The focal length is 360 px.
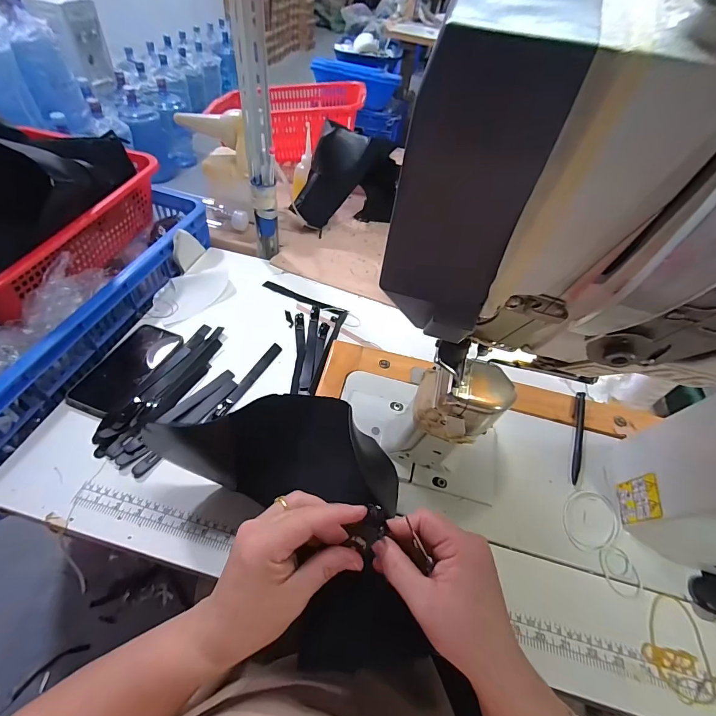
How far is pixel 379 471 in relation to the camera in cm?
34.3

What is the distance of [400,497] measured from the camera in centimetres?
43.2

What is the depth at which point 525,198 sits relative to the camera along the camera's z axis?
145 millimetres

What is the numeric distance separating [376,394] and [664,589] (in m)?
0.382

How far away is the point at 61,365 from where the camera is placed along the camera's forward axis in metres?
0.481

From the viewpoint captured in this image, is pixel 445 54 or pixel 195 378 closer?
pixel 445 54

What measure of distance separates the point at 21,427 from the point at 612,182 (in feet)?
2.069

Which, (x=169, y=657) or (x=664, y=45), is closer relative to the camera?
(x=664, y=45)

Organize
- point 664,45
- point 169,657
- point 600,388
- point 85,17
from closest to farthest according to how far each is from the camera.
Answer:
point 664,45, point 169,657, point 600,388, point 85,17

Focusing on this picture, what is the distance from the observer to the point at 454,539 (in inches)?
9.96

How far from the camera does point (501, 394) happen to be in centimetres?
31.9

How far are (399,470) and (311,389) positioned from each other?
163 mm

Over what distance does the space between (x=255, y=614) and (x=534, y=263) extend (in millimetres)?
264

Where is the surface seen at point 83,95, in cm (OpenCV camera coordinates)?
(-132.0, -125.4, 168.6)

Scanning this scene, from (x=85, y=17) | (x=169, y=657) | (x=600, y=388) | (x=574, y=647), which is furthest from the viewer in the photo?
(x=85, y=17)

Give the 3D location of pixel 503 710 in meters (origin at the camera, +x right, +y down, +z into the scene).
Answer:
(0.094, 0.229, 0.233)

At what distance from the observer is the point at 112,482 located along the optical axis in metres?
0.395

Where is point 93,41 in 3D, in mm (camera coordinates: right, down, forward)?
(-1436, -1711, 1916)

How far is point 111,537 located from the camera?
361mm

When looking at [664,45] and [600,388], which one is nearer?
[664,45]

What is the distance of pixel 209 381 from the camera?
0.504m

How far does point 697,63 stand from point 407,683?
0.541m

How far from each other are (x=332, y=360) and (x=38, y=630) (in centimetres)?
110.9
